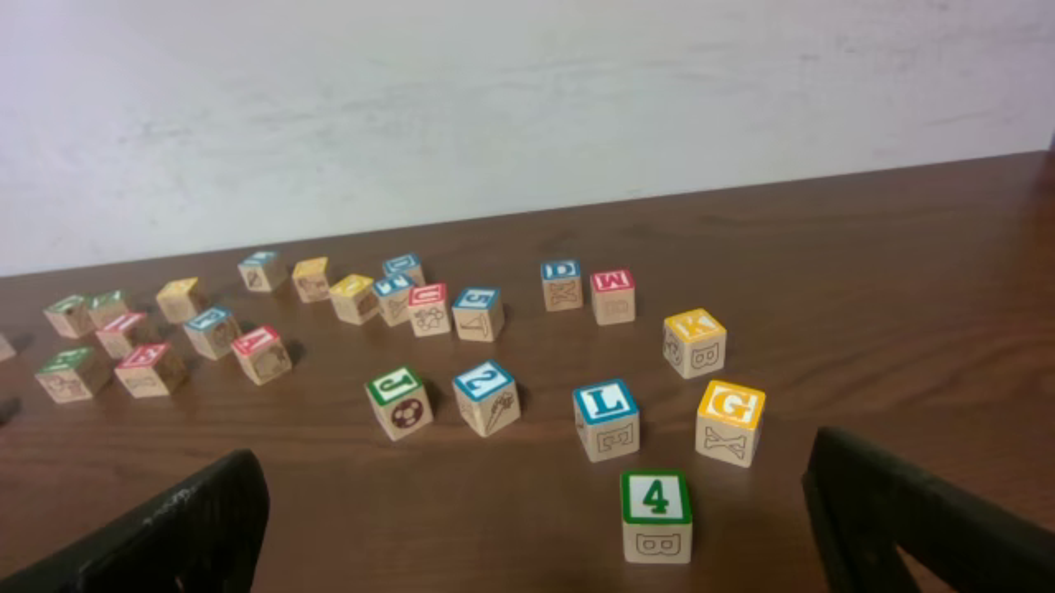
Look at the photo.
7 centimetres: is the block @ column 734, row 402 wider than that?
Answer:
nope
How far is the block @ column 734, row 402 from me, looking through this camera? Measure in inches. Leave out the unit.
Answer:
11.3
